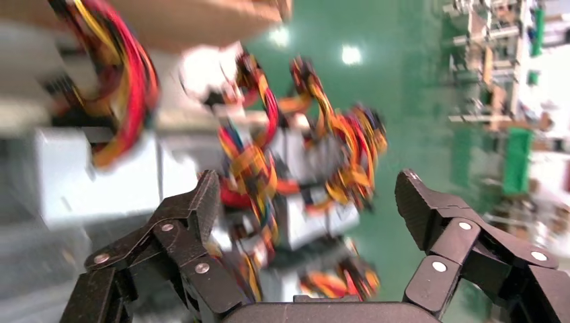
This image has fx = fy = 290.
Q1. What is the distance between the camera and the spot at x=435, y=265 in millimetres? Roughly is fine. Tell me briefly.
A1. Looks like 82 millimeters.

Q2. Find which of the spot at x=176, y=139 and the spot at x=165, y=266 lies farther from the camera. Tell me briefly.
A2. The spot at x=176, y=139 is deeper.

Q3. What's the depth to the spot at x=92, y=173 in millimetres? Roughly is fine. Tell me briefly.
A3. I'd say 324 millimeters.

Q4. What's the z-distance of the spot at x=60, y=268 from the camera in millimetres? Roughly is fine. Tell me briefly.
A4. Close to 322 millimeters.

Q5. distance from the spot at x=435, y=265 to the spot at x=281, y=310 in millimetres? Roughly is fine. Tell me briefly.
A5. Straight line: 46 millimeters.

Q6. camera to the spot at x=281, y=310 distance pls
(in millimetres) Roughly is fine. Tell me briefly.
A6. Somewhere near 68 millimeters.

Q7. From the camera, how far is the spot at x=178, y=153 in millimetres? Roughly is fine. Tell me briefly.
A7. Around 386 millimeters.

